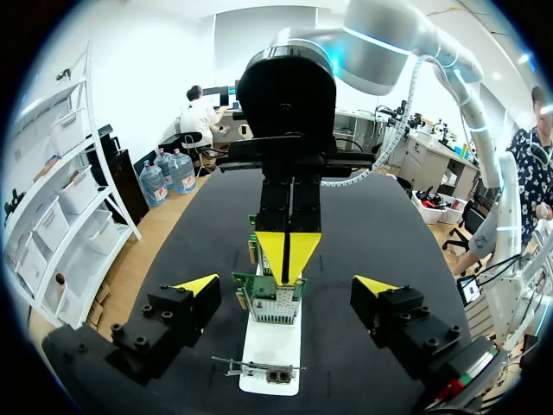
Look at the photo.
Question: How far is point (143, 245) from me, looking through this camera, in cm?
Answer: 120cm.

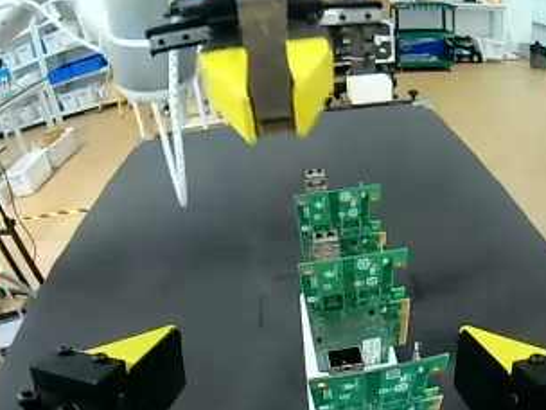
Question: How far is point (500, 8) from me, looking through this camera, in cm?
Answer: 358cm.

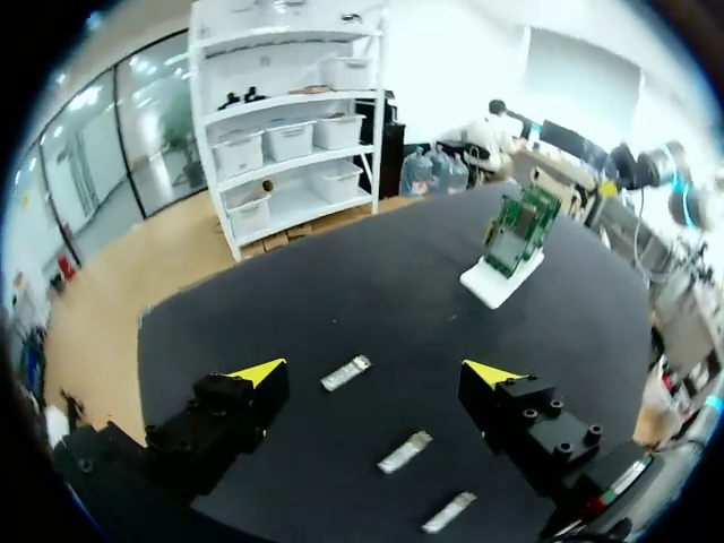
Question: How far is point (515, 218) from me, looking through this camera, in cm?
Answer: 28cm.

